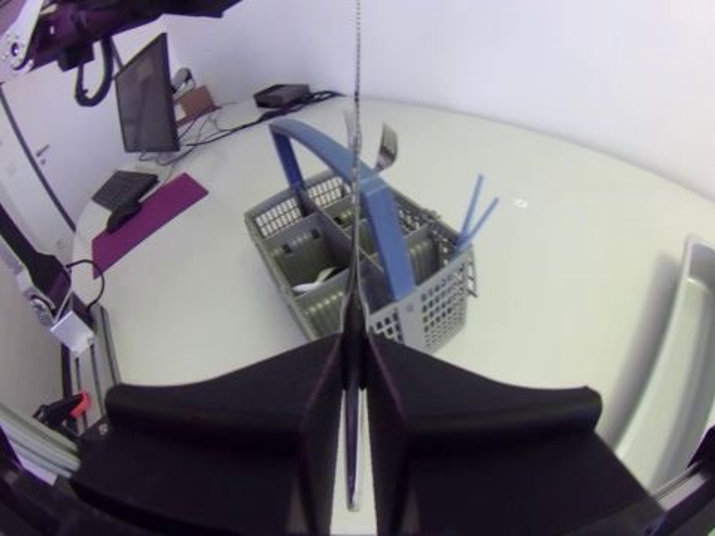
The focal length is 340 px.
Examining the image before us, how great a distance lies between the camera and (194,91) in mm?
1908

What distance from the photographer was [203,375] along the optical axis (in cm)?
37.5

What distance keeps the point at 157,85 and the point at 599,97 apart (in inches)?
45.14

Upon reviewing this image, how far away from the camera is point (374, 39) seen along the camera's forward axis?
0.778m

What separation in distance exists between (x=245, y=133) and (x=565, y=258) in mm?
980

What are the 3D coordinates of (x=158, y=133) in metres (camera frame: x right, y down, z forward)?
(-0.642, -0.426, 0.891)

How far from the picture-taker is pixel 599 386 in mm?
256

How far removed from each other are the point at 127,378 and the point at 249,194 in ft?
1.432

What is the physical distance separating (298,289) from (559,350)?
0.880ft

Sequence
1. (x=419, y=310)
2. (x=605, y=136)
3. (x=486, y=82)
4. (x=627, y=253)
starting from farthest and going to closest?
(x=486, y=82)
(x=605, y=136)
(x=627, y=253)
(x=419, y=310)

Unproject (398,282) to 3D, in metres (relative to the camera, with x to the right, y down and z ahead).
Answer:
(0.028, 0.010, 0.233)

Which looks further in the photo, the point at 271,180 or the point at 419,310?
the point at 271,180

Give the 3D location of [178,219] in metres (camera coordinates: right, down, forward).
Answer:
(-0.402, -0.104, 0.677)

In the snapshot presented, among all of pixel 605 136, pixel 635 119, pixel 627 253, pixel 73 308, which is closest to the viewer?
pixel 627 253

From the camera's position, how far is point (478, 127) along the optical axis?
666 mm

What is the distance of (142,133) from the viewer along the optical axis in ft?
3.220

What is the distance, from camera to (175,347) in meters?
0.416

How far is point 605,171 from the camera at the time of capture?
47.1cm

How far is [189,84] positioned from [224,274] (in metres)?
1.248

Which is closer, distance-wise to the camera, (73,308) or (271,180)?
(73,308)

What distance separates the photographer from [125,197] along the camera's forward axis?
844mm

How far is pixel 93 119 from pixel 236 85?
1.281 m

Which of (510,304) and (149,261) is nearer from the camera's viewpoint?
(510,304)
